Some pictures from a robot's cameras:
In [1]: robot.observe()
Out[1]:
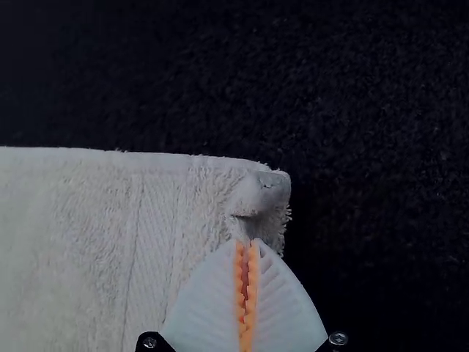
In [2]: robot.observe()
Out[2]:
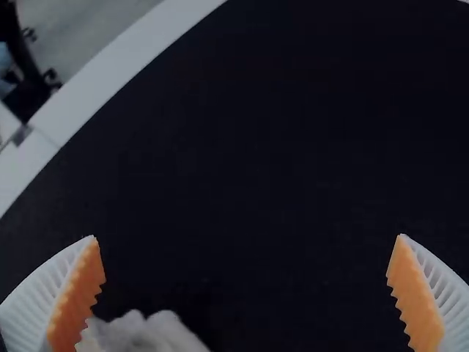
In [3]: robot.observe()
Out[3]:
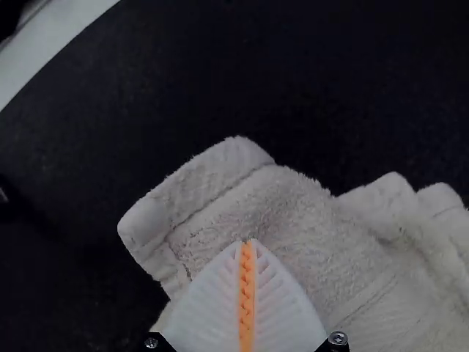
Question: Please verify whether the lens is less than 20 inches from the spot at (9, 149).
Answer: yes

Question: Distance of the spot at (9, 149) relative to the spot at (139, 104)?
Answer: about 6.1 inches

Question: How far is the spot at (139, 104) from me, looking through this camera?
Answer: about 10.3 inches

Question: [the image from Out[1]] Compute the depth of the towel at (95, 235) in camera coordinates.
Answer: about 6.3 inches

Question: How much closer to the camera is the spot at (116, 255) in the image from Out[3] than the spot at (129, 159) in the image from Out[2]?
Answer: 9.5 inches

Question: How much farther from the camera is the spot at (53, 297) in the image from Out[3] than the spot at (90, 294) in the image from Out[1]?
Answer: 2.8 inches

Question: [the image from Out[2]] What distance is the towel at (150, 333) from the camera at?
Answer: about 11.5 inches

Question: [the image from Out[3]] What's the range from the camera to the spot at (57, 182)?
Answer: about 10.4 inches

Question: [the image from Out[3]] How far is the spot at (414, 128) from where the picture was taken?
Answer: about 7.2 inches

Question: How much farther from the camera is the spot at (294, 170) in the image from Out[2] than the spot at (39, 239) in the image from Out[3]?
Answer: 4.8 inches

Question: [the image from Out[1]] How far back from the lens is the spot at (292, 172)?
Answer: about 5.2 inches

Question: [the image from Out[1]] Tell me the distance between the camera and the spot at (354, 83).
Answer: about 5.2 inches

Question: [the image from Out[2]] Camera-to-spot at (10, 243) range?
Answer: about 17.5 inches

